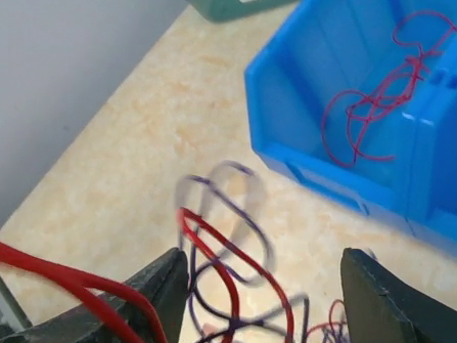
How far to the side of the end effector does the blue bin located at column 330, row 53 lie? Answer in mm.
Right 50 millimetres
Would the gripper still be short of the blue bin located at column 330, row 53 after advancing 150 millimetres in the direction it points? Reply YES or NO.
YES
